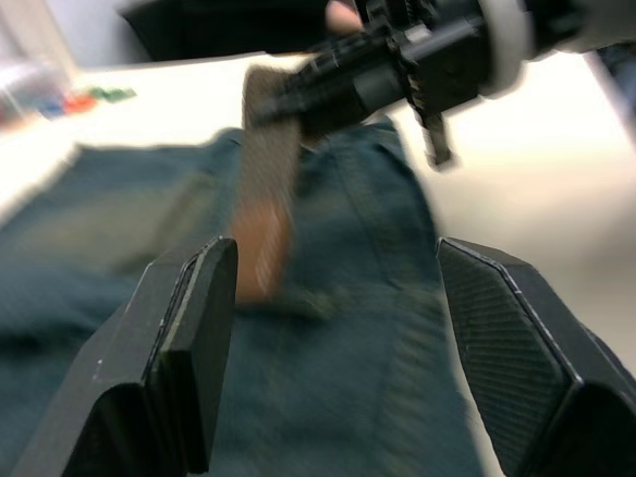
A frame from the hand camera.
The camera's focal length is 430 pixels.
depth reading for pixel (330,187): 13in
measured depth of pixel (110,54): 30in
pixel (253,166) camera distance: 8in
camera-nearest of pixel (603,83) and pixel (349,337): Pixel (349,337)
pixel (330,187) to pixel (110,54) dist: 26in
